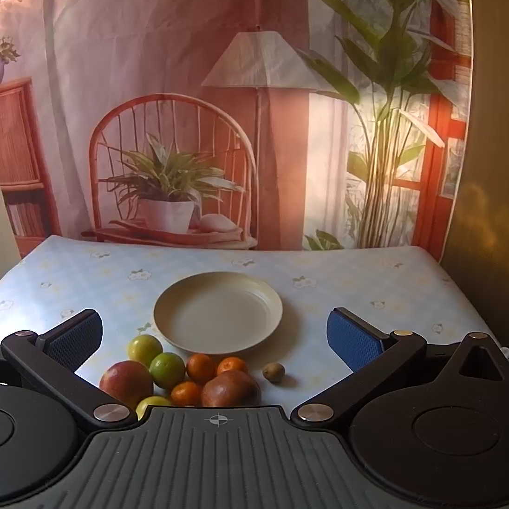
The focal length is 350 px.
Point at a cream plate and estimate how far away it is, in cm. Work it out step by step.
Location: (208, 312)
Endpoints: (153, 313), (282, 313)
Apparent size = 282 - 153 = 129 px
Real size ~ 19.3 cm
Depth = focal length * real size / apparent size = 350 * 19.3 / 129 = 52.4 cm
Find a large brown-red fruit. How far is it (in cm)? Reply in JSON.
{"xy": [128, 381], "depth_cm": 35.7}
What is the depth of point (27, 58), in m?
0.685
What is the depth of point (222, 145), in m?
0.732
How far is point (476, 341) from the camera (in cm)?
7.3
